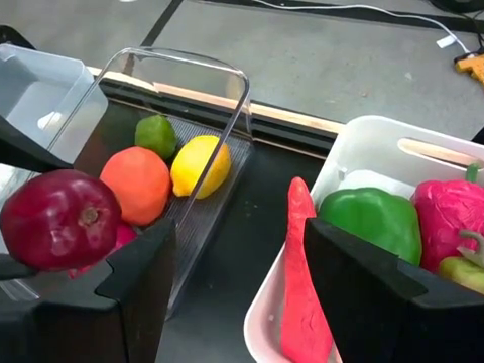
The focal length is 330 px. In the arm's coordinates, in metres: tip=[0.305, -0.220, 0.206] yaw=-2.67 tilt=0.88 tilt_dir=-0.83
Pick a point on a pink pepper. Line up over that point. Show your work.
Pink pepper: at (473, 220)
Going straight down, the gripper lands at: (293, 292)
Offset right in the picture ≈ 0.121 m
Offset up in the picture ≈ 0.041 m
Picture right, in the arm's axes = (cos(yaw), sin(yaw)) = (cos(-2.67), sin(-2.67)) = (-0.891, -0.454)
Picture up, in the arm's axes = (-sin(yaw), cos(yaw)) = (0.454, -0.891)
Move = offset right * picture right + offset up * picture up = 0.121 * (-0.891, -0.454) + 0.041 * (0.454, -0.891) = (-0.089, -0.091) m
New position = tip + move = (0.305, -0.220) + (-0.089, -0.091) = (0.216, -0.311) m
Distance to move = sqrt((-0.089)^2 + (-0.091)^2) = 0.127 m
Lined up already (within 0.02 m)? 0.127 >= 0.02, so no
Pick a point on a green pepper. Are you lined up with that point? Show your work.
Green pepper: at (383, 221)
Going straight down, the gripper lands at: (293, 292)
Offset right in the picture ≈ 0.066 m
Offset up in the picture ≈ 0.043 m
Picture right, in the arm's axes = (cos(yaw), sin(yaw)) = (cos(-2.67), sin(-2.67)) = (-0.891, -0.454)
Picture up, in the arm's axes = (-sin(yaw), cos(yaw)) = (0.454, -0.891)
Move = offset right * picture right + offset up * picture up = 0.066 * (-0.891, -0.454) + 0.043 * (0.454, -0.891) = (-0.039, -0.068) m
New position = tip + move = (0.305, -0.220) + (-0.039, -0.068) = (0.266, -0.288) m
Distance to move = sqrt((-0.039)^2 + (-0.068)^2) = 0.078 m
Lined up (within 0.02 m)? 0.078 >= 0.02, so no
